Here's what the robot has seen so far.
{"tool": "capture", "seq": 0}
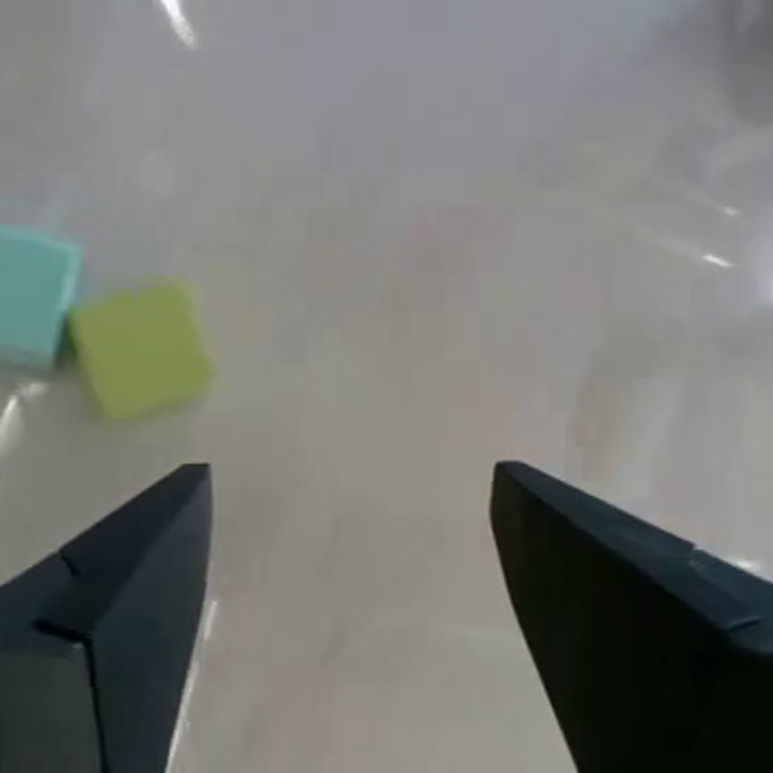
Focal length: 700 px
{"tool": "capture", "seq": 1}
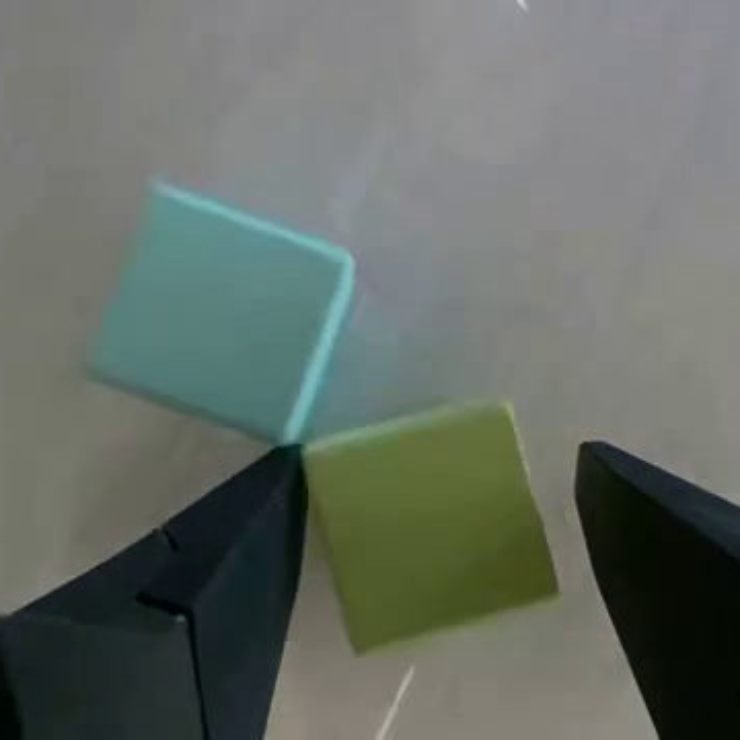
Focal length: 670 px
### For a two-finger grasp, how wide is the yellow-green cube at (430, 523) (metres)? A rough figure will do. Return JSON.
{"estimate_m": 0.03}

